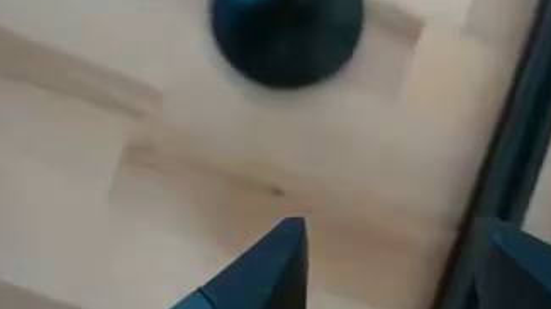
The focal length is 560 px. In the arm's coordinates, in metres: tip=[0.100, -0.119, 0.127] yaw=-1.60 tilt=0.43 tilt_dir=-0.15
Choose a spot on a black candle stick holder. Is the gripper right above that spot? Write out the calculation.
Black candle stick holder: pixel (287, 0)
Going straight down, the gripper lands at: (357, 218)
Gap right in the picture: about -0.032 m
Gap up in the picture: about 0.092 m
Picture right, in the arm's axes = (cos(yaw), sin(yaw)) = (cos(-1.60), sin(-1.60)) = (-0.029, -1.000)
Picture up, in the arm's axes = (-sin(yaw), cos(yaw)) = (1.000, -0.029)
Move = gap right * picture right + gap up * picture up = -0.032 * (-0.029, -1.000) + 0.092 * (1.000, -0.029) = (0.093, 0.029) m
Goal = tip + move = (0.100, -0.119) + (0.093, 0.029) = (0.193, -0.090) m
Distance to move = sqrt(0.093^2 + 0.029^2) = 0.097 m
Lined up (within 0.02 m)? 0.097 >= 0.02, so no
